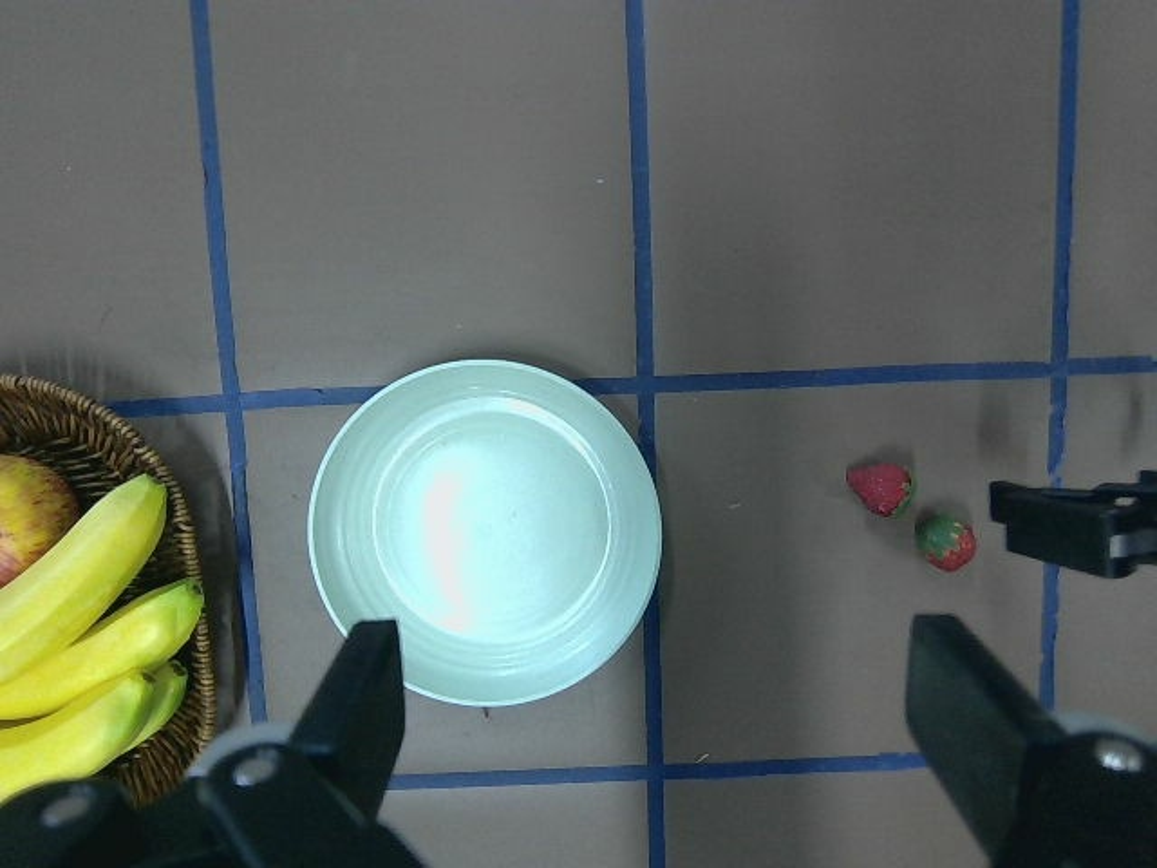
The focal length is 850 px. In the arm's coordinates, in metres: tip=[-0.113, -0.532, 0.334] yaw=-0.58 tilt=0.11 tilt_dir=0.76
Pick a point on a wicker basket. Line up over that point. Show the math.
Wicker basket: pixel (55, 425)
Going straight down, the gripper lands at: (612, 445)
Gap right in the image ≈ -0.312 m
Gap up in the image ≈ 0.014 m
Image right, in the arm's axes = (cos(yaw), sin(yaw)) = (cos(-0.58), sin(-0.58)) = (0.836, -0.548)
Image up, in the arm's axes = (-sin(yaw), cos(yaw)) = (0.548, 0.836)
Move = gap right × image right + gap up × image up = -0.312 × (0.836, -0.548) + 0.014 × (0.548, 0.836) = (-0.253, 0.183) m
Goal = tip + move = (-0.113, -0.532) + (-0.253, 0.183) = (-0.366, -0.349) m
Distance to move = √((-0.253)² + 0.183²) = 0.312 m
Lined up to begin with (within 0.02 m)? 0.312 ≥ 0.02, so no
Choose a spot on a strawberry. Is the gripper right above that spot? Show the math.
Strawberry: pixel (886, 487)
Going straight down, the gripper lands at: (612, 445)
Gap right in the image ≈ 0.152 m
Gap up in the image ≈ -0.025 m
Image right, in the arm's axes = (cos(yaw), sin(yaw)) = (cos(-0.58), sin(-0.58)) = (0.836, -0.548)
Image up, in the arm's axes = (-sin(yaw), cos(yaw)) = (0.548, 0.836)
Move = gap right × image right + gap up × image up = 0.152 × (0.836, -0.548) + (-0.025) × (0.548, 0.836) = (0.113, -0.104) m
Goal = tip + move = (-0.113, -0.532) + (0.113, -0.104) = (0.000, -0.636) m
Distance to move = √(0.113² + (-0.104)²) = 0.154 m
Lined up (within 0.02 m)? 0.154 ≥ 0.02, so no
